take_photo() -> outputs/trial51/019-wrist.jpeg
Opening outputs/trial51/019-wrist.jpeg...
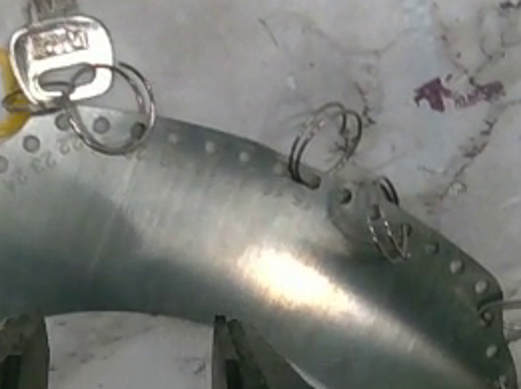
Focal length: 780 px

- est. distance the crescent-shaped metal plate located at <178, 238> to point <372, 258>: 5 centimetres
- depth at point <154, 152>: 20 centimetres
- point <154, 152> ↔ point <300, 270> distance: 5 centimetres
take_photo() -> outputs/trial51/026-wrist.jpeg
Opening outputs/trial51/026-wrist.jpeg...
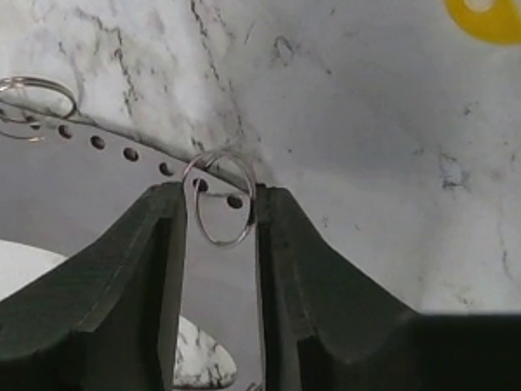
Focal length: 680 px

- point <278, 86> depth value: 15 centimetres
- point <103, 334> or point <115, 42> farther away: point <115, 42>
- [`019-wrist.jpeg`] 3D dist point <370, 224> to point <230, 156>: 4 centimetres
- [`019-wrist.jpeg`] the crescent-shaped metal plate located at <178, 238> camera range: 21 centimetres
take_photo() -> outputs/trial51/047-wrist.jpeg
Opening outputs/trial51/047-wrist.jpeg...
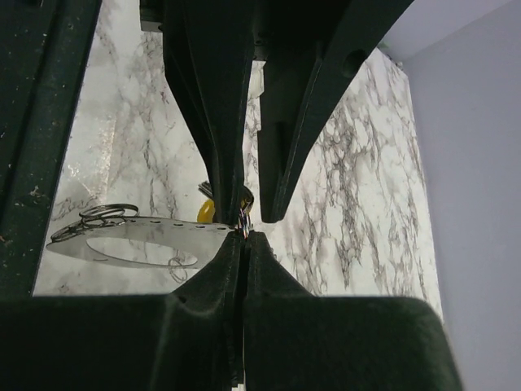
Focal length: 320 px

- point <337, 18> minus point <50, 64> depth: -19 centimetres
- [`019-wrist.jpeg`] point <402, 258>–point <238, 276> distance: 5 centimetres
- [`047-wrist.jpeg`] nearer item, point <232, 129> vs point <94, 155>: point <232, 129>
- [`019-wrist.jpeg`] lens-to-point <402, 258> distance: 22 centimetres
